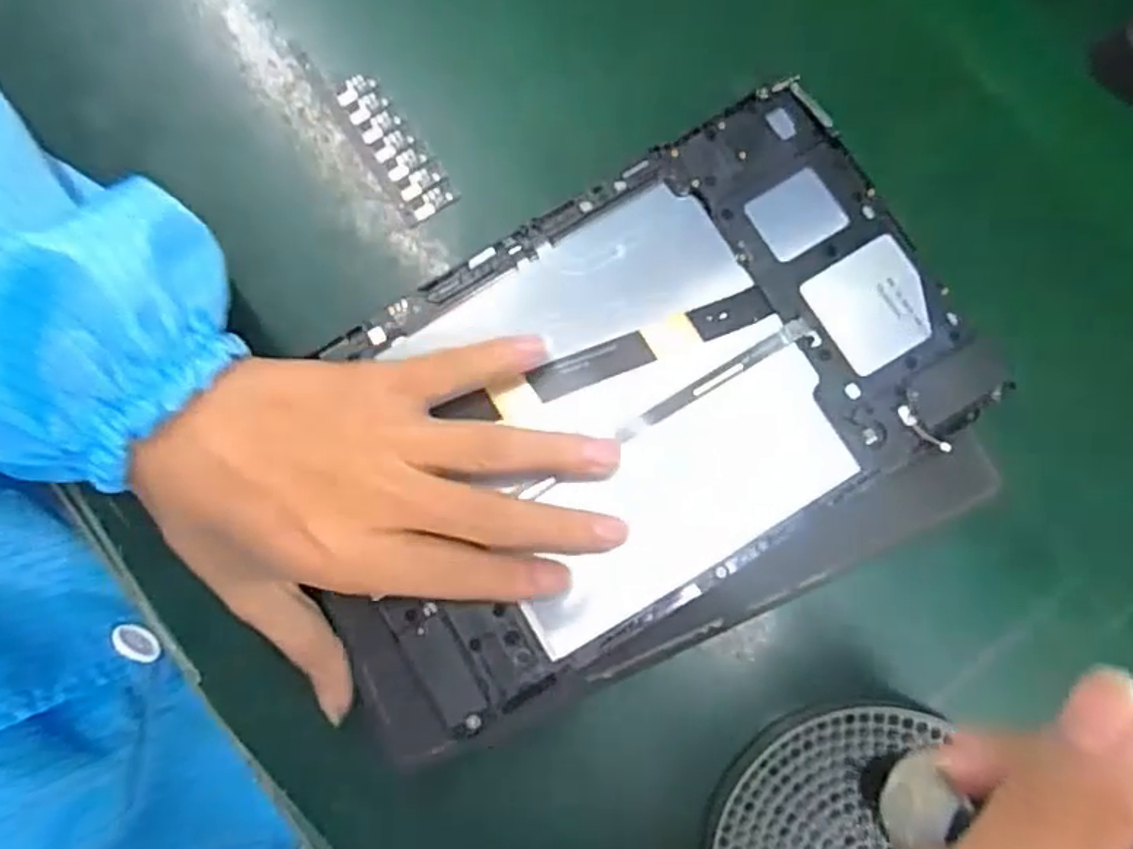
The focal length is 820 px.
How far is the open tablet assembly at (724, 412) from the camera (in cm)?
30.1
